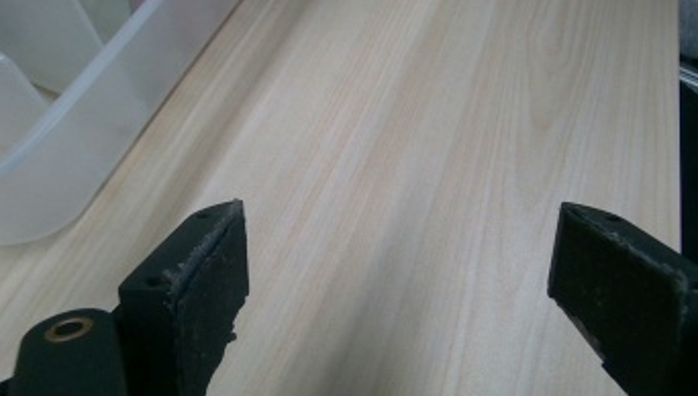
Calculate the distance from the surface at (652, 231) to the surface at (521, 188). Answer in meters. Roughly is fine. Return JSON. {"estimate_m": 0.06}
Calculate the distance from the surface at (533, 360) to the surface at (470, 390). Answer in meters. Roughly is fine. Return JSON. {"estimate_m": 0.03}
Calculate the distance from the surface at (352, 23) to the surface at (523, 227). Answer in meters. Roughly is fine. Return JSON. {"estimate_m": 0.13}
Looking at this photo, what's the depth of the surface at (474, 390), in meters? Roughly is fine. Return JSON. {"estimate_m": 0.15}
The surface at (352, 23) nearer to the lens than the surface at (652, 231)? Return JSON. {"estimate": false}
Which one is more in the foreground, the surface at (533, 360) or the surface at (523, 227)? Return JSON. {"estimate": "surface at (533, 360)"}
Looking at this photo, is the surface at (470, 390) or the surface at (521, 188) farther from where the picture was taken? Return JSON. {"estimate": "surface at (521, 188)"}
